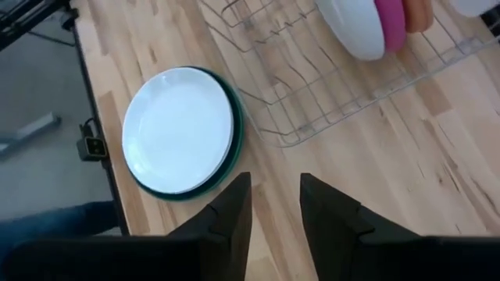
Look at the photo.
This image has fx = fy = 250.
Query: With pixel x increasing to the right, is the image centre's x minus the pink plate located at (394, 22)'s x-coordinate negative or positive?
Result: negative
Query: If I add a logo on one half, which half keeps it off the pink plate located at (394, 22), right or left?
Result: left
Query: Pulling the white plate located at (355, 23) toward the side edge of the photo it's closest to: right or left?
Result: right
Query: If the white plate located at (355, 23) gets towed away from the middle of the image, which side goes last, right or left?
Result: left
